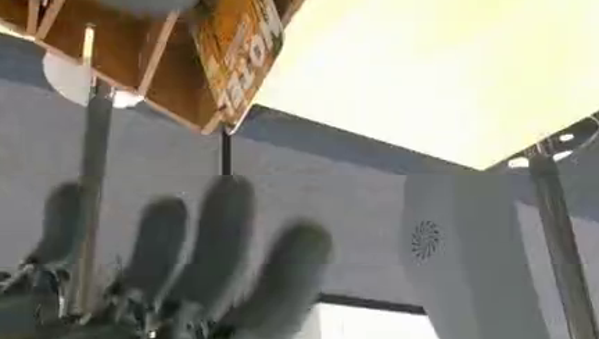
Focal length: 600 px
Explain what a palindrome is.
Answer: A palindrome is a word or phrase that reads the same forwards and backwards.
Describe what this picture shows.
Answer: A tilted view shows a bright pale tabletop, a wooden rack holding an orange card with large white letters, a grey floor, and dark rounded gripper fingers at the lower left.
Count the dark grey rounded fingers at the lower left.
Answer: Four fingers
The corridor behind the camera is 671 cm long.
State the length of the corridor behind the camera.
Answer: The corridor is 671 cm long.
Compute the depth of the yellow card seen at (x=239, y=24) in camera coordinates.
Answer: Somewhere near 20 cm.
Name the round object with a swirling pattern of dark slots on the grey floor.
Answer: A floor vent
